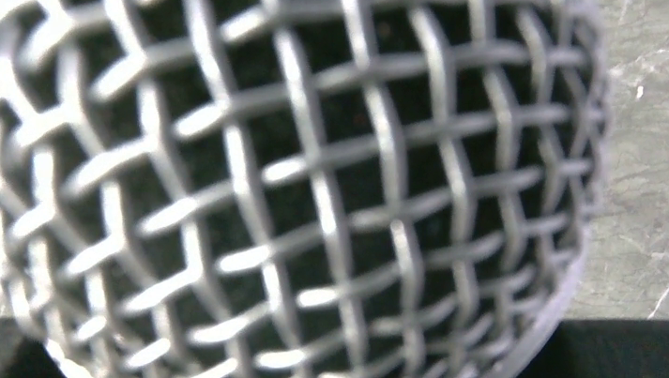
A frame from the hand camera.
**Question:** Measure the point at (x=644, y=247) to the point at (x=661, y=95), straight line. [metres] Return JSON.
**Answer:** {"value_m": 0.099}

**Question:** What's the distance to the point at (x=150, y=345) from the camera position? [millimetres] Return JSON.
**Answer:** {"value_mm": 28}

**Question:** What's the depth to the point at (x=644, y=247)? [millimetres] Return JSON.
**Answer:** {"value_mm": 246}

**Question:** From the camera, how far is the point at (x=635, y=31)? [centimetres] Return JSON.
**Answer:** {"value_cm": 25.2}

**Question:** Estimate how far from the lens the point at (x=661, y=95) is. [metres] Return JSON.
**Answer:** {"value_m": 0.245}

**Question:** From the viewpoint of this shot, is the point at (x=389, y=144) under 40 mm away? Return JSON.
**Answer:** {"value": true}

